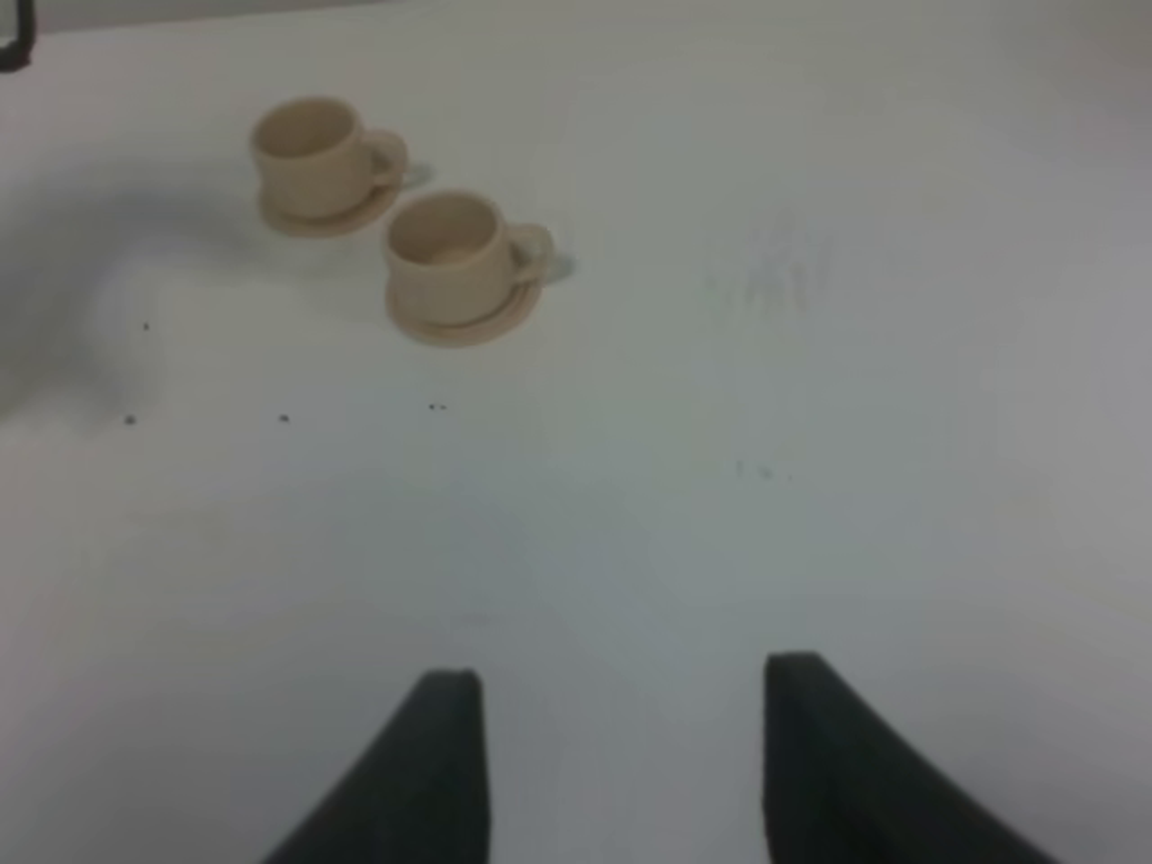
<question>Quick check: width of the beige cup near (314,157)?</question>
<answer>Maybe 7.5 centimeters.</answer>
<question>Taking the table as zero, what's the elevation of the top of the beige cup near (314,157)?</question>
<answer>It reaches 4.6 centimeters.</answer>
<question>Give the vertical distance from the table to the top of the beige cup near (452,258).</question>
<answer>Its top is 4.6 centimeters up.</answer>
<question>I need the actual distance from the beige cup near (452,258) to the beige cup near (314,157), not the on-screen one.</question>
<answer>Approximately 8.7 centimeters.</answer>
